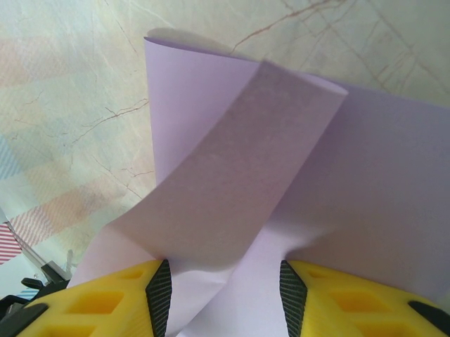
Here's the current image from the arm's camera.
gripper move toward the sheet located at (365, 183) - Right by 3 centimetres; up by 4 centimetres; back by 1 centimetre.
